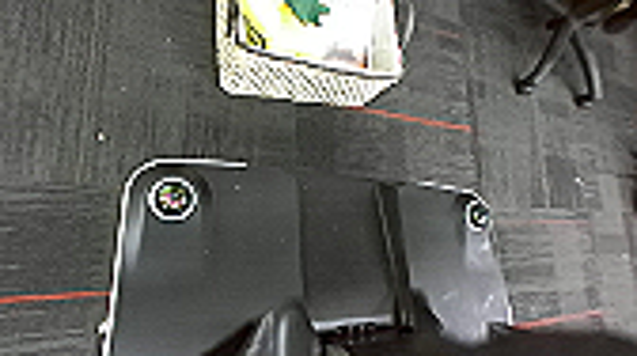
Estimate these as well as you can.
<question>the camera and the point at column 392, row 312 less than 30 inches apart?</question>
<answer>Yes</answer>
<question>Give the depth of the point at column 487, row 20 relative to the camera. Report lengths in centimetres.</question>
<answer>124.6 centimetres</answer>
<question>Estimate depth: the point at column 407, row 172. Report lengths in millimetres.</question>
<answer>967 millimetres</answer>
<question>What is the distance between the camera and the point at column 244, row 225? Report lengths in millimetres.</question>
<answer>459 millimetres</answer>
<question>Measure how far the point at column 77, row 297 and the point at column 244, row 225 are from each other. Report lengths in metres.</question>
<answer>0.375 metres</answer>
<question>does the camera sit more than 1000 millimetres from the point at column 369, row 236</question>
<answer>No</answer>
